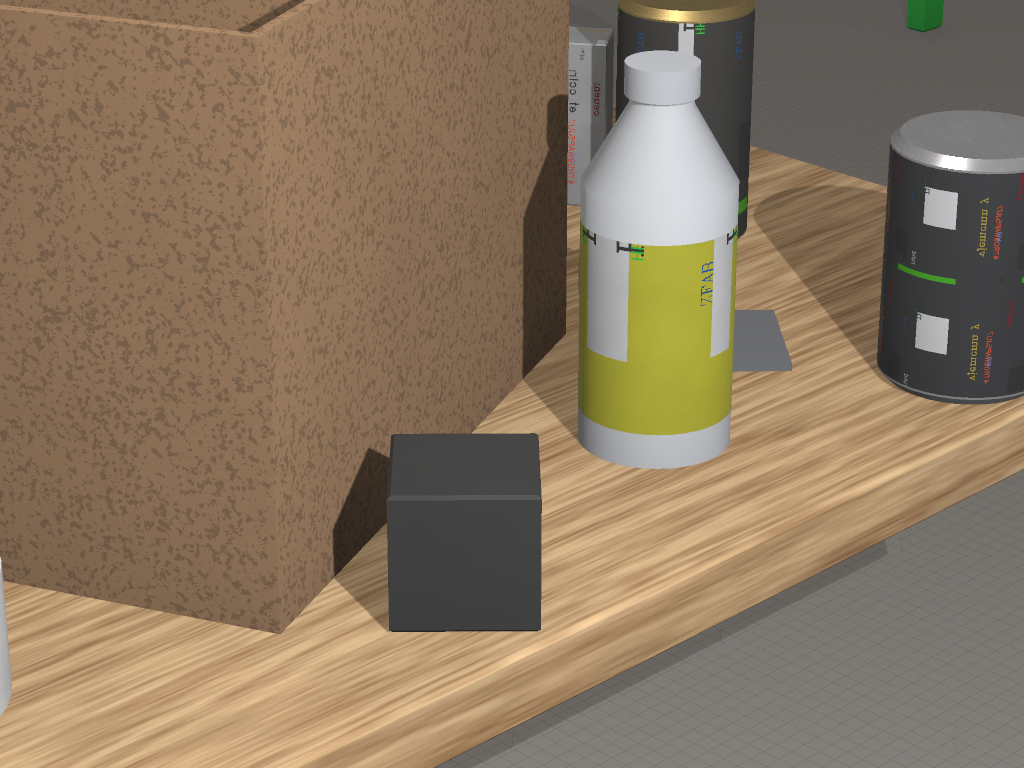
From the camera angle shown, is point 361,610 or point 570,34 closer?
point 361,610

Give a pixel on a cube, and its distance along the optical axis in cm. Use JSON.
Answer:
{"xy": [464, 532], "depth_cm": 93.6}

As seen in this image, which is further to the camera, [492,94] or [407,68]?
[492,94]

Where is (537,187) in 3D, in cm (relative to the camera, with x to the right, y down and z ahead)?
(1.1, -8.4, 114.3)

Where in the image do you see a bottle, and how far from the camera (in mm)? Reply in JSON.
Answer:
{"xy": [657, 276], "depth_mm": 1044}

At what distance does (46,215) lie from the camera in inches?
36.21

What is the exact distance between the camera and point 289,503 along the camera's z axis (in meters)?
0.94

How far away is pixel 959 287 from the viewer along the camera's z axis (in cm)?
111.2

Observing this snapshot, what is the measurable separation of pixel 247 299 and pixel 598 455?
9.05 inches

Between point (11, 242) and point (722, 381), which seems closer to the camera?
point (11, 242)

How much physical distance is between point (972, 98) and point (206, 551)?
9.943 feet

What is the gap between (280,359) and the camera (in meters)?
0.92

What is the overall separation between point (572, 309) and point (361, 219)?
0.28m

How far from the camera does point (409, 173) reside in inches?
39.51

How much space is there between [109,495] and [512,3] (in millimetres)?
273

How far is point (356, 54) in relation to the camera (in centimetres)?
94.1

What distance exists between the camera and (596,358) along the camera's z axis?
107.2 cm

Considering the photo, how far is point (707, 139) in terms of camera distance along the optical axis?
1045mm

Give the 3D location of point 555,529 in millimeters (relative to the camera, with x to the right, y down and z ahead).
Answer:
(17, 56, 1028)
